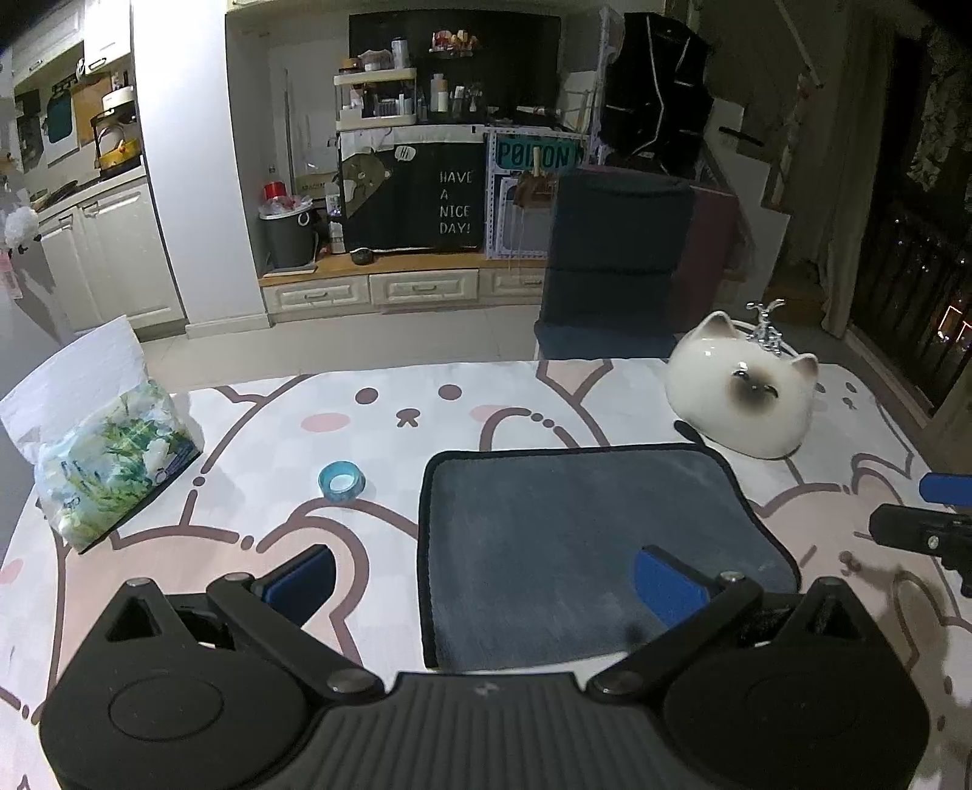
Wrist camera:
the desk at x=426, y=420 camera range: 0.444 m
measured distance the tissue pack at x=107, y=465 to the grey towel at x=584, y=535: 0.431 m
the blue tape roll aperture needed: 0.040 m
